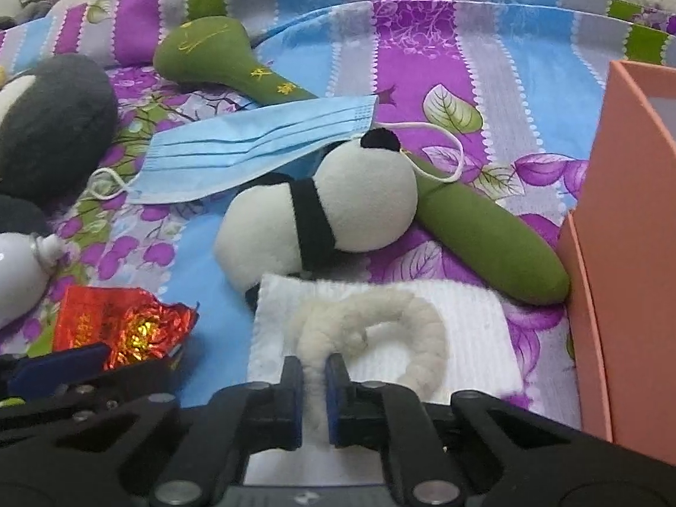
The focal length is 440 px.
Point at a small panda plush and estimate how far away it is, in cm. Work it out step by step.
Location: (283, 227)
Opposite edges: (217, 261), (414, 170)
Size in pixels = √((414 - 217)² + (261 - 170)²) = 217 px
True size ≈ 10.8 cm
Depth = focal length · true size / size in pixels = 440 · 10.8 / 217 = 21.9 cm
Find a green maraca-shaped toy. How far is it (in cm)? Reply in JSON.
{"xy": [207, 48], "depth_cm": 37.9}
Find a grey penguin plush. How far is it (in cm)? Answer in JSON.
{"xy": [26, 139], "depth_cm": 27.1}
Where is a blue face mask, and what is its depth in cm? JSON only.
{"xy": [204, 157], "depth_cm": 29.4}
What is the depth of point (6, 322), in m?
0.26
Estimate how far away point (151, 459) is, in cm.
7.6
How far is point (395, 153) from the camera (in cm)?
19.9
